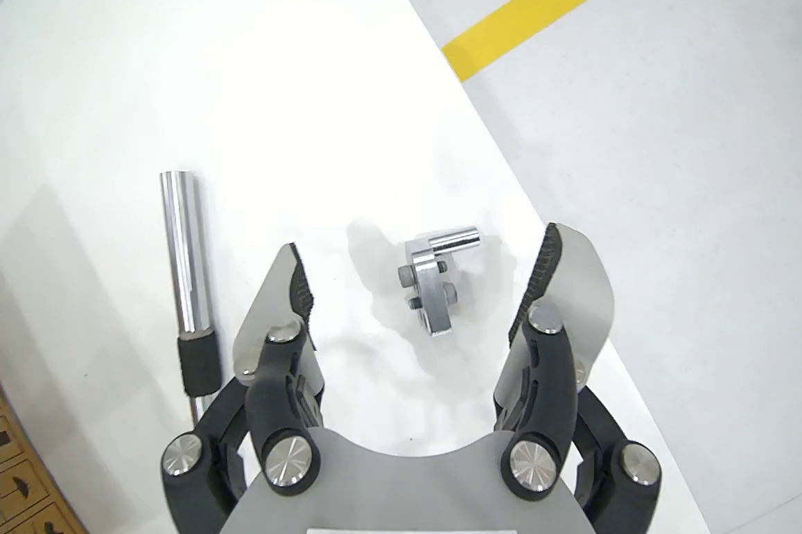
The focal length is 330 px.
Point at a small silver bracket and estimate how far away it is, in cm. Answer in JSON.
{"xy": [430, 285], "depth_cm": 14.1}
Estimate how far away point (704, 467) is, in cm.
77.6
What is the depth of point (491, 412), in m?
0.165
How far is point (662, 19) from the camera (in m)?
0.740
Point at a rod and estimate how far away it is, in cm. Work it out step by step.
Location: (181, 255)
Edge pixels: (177, 171), (204, 397)
Size in pixels = √((204 − 177)² + (397 − 171)²) = 228 px
True size ≈ 12.1 cm
Depth = focal length × true size ÷ size in pixels = 330 × 12.1 ÷ 228 = 17.5 cm
